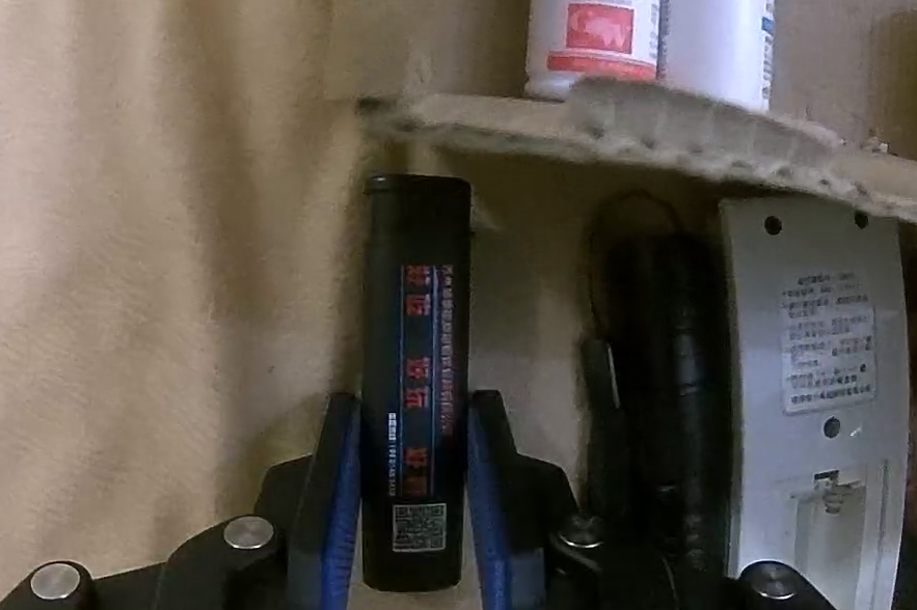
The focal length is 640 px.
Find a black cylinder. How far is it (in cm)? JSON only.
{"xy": [416, 272], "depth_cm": 11.3}
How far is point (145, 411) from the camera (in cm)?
12.4
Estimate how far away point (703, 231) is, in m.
0.127
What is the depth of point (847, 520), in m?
0.107
